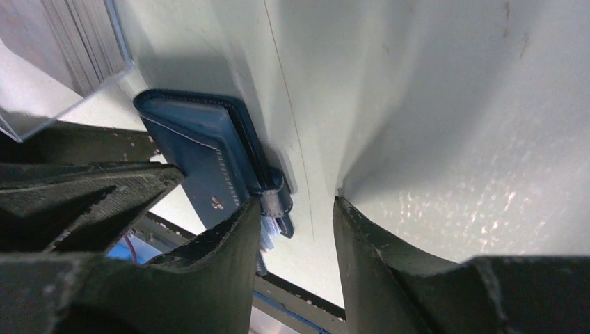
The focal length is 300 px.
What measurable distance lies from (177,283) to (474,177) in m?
0.097

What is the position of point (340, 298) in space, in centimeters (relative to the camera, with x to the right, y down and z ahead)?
(3.4, 10.4, 23.8)

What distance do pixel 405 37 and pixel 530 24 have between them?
28 millimetres

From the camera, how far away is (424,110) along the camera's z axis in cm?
9.4

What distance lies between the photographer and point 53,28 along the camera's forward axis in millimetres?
120

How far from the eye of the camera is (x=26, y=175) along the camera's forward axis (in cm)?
12.7

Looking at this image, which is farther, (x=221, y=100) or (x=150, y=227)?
(x=150, y=227)

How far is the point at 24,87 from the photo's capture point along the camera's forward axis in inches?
4.80

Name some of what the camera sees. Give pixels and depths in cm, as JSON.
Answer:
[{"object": "card holder", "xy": [202, 146], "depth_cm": 14.4}]

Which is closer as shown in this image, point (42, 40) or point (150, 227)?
point (42, 40)

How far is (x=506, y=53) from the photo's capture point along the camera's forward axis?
2.86 inches

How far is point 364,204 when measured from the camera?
142 millimetres

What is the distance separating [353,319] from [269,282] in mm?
228

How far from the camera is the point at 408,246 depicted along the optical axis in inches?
3.40

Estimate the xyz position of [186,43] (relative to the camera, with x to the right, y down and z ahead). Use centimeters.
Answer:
(-4.8, -5.4, 12.8)

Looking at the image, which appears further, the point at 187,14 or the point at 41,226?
the point at 41,226

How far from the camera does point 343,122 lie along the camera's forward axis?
0.114 metres
